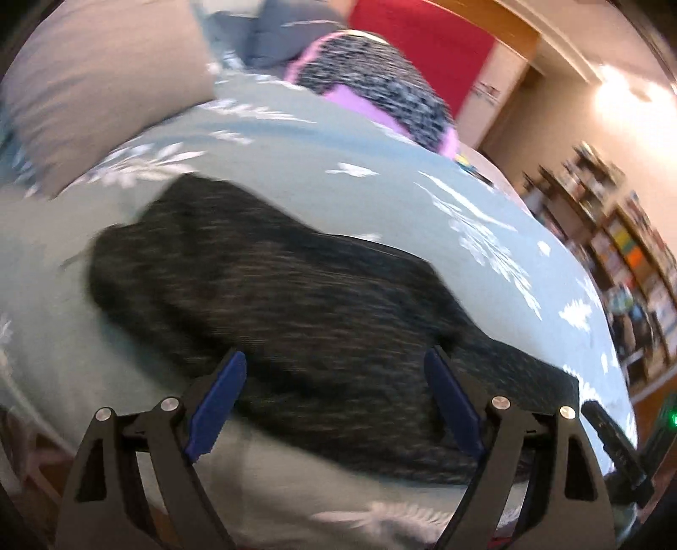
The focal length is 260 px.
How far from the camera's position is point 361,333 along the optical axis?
0.19m

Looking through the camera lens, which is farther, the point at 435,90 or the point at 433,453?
the point at 435,90

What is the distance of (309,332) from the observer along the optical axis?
16.6 cm

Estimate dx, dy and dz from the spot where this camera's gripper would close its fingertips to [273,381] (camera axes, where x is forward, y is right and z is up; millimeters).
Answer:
(11, -36, -26)

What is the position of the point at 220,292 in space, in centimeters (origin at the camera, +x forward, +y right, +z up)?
(15.5, -7.3, -0.9)

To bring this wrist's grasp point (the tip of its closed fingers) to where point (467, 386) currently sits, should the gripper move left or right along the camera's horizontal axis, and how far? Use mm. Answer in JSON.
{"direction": "right", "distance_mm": 47}

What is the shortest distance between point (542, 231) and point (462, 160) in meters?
0.76

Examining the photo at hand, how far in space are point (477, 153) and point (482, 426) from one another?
2906 mm

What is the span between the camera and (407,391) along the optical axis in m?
0.17

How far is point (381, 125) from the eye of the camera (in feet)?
1.99

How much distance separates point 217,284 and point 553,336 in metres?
0.55

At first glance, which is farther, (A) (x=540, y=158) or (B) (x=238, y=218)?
(A) (x=540, y=158)

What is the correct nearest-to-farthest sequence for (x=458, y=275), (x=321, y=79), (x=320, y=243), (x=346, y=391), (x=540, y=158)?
(x=346, y=391), (x=320, y=243), (x=458, y=275), (x=321, y=79), (x=540, y=158)

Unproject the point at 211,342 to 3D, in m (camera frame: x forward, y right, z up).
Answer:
(0.137, -0.073, -0.038)

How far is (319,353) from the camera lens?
16.0cm

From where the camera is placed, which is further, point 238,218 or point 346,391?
point 238,218

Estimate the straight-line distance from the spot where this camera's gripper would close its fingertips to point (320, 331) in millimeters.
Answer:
42

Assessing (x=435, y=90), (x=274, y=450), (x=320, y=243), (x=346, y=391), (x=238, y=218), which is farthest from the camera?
(x=435, y=90)

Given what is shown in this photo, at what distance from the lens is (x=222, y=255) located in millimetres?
174

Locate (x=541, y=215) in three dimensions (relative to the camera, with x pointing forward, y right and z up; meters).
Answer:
(2.680, 2.866, 0.863)

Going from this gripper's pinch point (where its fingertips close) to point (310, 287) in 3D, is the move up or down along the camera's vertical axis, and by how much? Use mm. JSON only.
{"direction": "up", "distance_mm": 28}

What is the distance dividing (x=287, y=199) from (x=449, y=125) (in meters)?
0.93

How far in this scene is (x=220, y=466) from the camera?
10.7cm

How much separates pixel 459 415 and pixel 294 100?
2.166 ft

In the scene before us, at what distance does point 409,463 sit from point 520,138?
5.50 meters

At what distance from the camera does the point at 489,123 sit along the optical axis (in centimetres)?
285.0

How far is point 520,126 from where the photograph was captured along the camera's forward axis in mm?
3472
